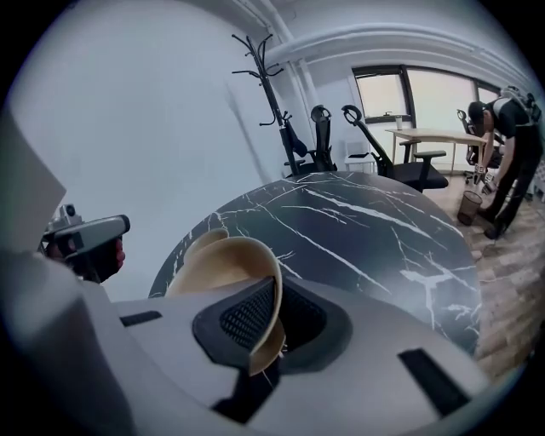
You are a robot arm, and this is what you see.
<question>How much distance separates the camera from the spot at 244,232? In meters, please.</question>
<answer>0.348 m</answer>
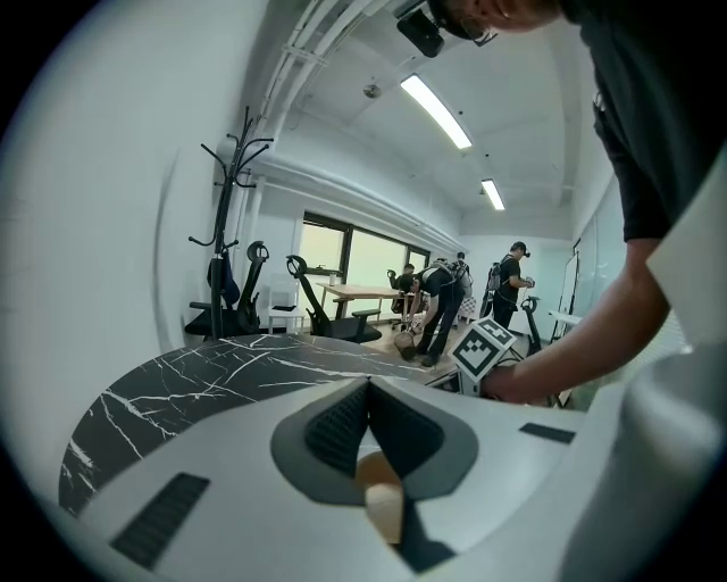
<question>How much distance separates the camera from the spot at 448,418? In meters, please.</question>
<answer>0.053 m</answer>
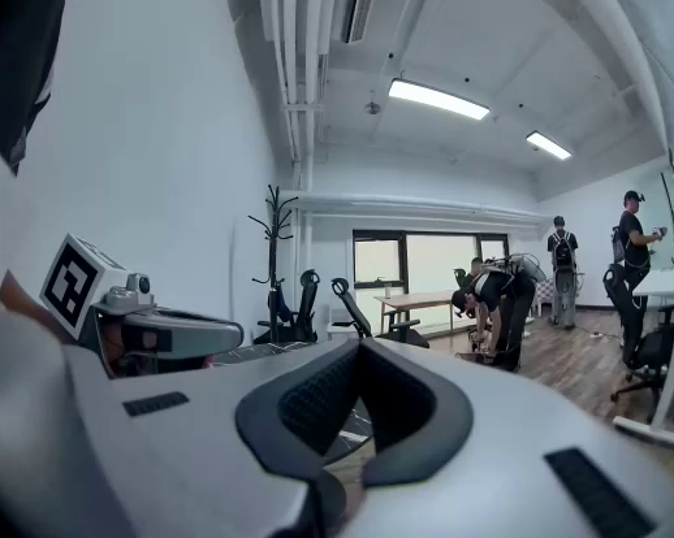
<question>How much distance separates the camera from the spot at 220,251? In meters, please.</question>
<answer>1.266 m</answer>
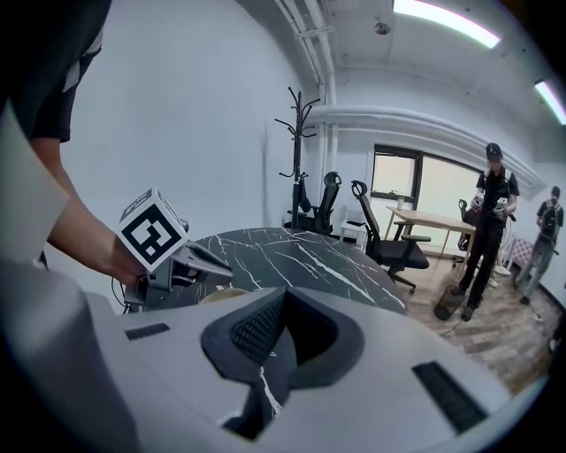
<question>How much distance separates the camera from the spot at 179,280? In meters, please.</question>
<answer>0.162 m</answer>
